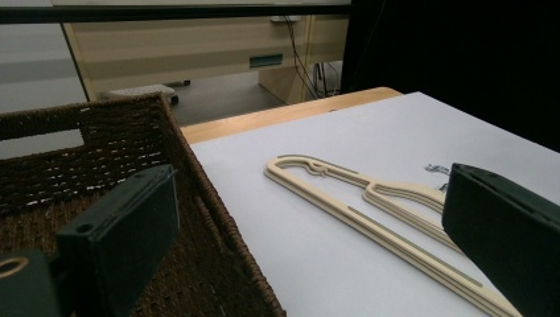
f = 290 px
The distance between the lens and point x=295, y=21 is 158.1 cm.
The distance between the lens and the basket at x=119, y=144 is 34.5 cm.
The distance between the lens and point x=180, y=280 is 27.0 cm.
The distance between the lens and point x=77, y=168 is 33.4 cm.
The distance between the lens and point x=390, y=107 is 63.6 cm.
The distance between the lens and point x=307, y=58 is 174.7 cm.
